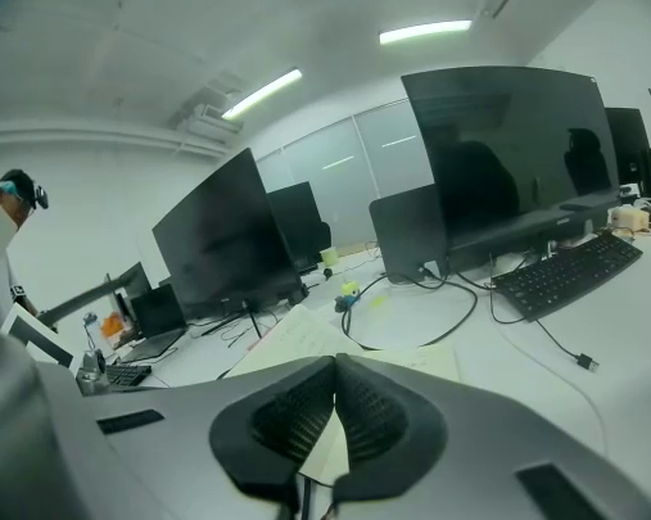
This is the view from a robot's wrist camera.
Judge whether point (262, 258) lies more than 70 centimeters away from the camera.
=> no
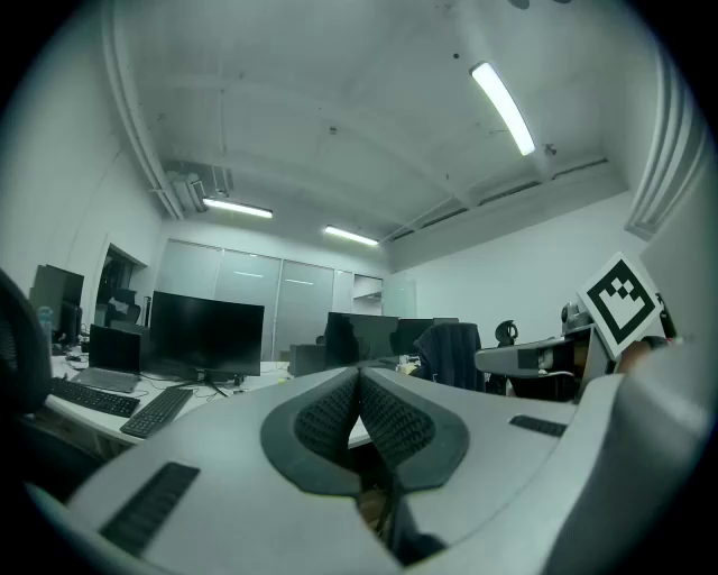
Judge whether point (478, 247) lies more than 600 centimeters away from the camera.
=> no
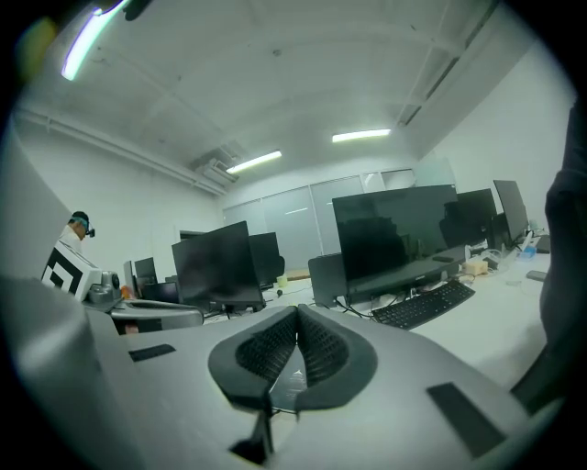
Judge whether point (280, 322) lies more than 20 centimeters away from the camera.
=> no
